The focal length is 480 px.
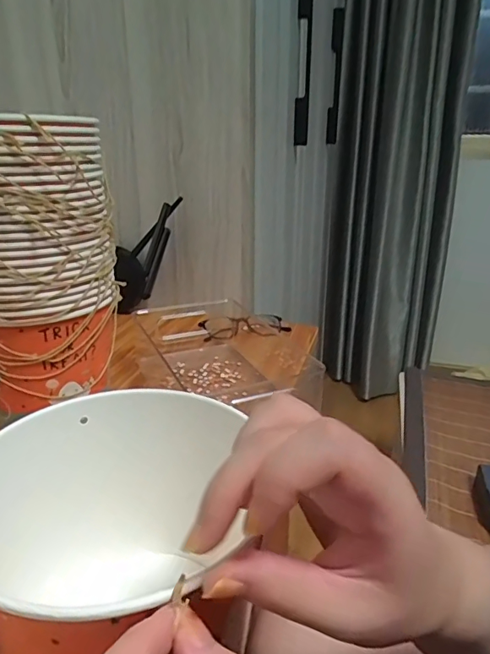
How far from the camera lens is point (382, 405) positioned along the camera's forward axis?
1.965 meters

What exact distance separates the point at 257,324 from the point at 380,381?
57.20 inches

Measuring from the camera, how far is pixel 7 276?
1.405 ft

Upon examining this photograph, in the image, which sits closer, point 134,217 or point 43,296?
point 43,296

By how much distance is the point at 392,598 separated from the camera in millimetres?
181

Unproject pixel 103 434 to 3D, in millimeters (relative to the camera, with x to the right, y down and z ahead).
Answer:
(-92, 70, 316)

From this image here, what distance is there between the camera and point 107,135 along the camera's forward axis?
797mm

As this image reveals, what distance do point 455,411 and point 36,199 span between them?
1.060m

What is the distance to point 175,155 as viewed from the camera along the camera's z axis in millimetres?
787

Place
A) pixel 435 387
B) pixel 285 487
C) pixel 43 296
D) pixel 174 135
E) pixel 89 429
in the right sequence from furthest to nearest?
pixel 435 387, pixel 174 135, pixel 43 296, pixel 89 429, pixel 285 487

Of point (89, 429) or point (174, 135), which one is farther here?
point (174, 135)

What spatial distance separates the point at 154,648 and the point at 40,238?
1.181 ft

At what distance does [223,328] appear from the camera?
0.775 m

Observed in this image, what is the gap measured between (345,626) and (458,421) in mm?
1060

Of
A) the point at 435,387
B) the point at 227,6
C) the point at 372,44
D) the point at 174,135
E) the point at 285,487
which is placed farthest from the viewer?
the point at 372,44

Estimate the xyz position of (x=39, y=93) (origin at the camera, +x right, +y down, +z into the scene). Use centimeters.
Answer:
(-33.4, -37.9, 78.6)

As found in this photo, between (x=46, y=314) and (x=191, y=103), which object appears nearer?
(x=46, y=314)

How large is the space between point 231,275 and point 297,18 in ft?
1.948

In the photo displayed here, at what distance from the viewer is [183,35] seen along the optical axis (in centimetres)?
72.7

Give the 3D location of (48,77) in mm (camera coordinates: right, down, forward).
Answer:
(-317, -402, 780)

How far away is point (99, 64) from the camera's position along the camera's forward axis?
30.12 inches

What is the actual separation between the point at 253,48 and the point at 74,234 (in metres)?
0.480

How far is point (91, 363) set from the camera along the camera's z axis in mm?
514
